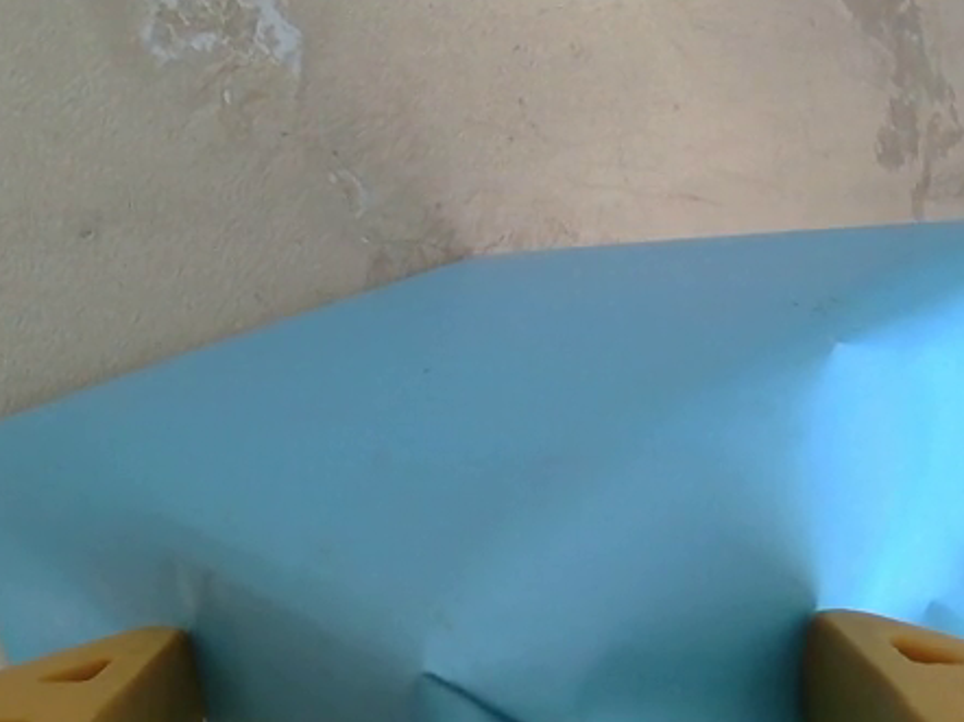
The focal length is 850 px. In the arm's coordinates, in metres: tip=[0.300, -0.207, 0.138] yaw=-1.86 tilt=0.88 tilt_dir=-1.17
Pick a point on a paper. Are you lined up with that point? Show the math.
Paper: pixel (496, 531)
Going straight down, the gripper lands at: (491, 656)
Error right in the picture ≈ -0.013 m
Error up in the picture ≈ 0.017 m
Picture right, in the arm's axes = (cos(yaw), sin(yaw)) = (cos(-1.86), sin(-1.86)) = (-0.285, -0.958)
Picture up, in the arm's axes = (-sin(yaw), cos(yaw)) = (0.958, -0.285)
Move = error right * picture right + error up * picture up = -0.013 * (-0.285, -0.958) + 0.017 * (0.958, -0.285) = (0.020, 0.008) m
Target = tip + move = (0.300, -0.207) + (0.020, 0.008) = (0.320, -0.199) m
Distance to move = sqrt(0.020^2 + 0.008^2) = 0.022 m
Lined up (within 0.02 m)? 0.022 >= 0.02, so no
